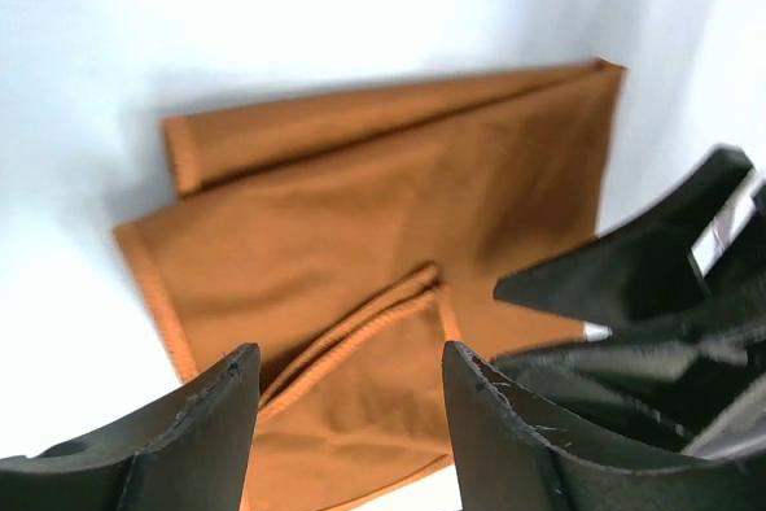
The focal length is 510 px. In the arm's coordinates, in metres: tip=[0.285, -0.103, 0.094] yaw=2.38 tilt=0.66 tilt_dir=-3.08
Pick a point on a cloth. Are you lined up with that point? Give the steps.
Cloth: pixel (344, 230)
Where the gripper would land if it went straight down: (261, 262)
Offset right in the image ≈ 0.039 m
Offset up in the image ≈ 0.008 m
Image right, in the arm's axes = (cos(yaw), sin(yaw)) = (cos(2.38), sin(2.38)) = (-0.724, 0.690)
Image up, in the arm's axes = (-sin(yaw), cos(yaw)) = (-0.690, -0.724)
Move = offset right * image right + offset up * image up = 0.039 * (-0.724, 0.690) + 0.008 * (-0.690, -0.724) = (-0.034, 0.021) m
New position = tip + move = (0.285, -0.103) + (-0.034, 0.021) = (0.251, -0.082) m
Length of the move = sqrt((-0.034)^2 + 0.021^2) = 0.040 m
Lined up (within 0.02 m)? 0.040 >= 0.02, so no
